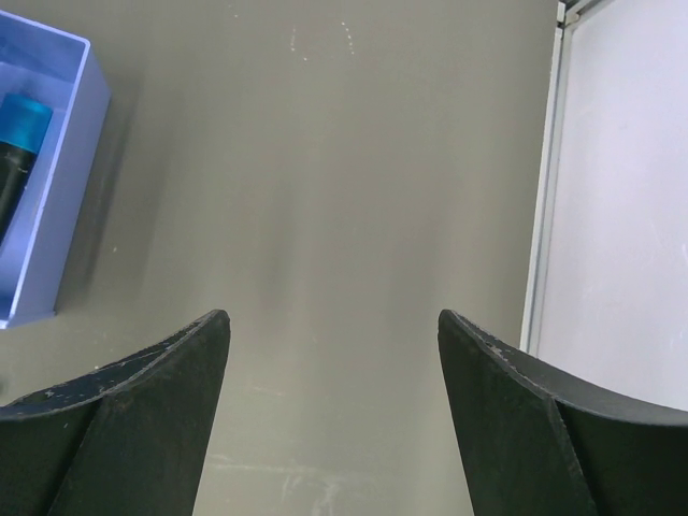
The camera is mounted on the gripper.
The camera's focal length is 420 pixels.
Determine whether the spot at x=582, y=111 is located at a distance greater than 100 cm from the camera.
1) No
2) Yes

1

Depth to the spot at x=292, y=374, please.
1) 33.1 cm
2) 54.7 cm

1

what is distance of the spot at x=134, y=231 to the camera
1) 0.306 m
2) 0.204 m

1

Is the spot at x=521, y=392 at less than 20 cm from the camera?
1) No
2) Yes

2

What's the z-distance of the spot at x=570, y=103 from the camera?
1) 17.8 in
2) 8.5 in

1

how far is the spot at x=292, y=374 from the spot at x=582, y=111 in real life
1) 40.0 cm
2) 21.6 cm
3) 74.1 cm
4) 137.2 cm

1

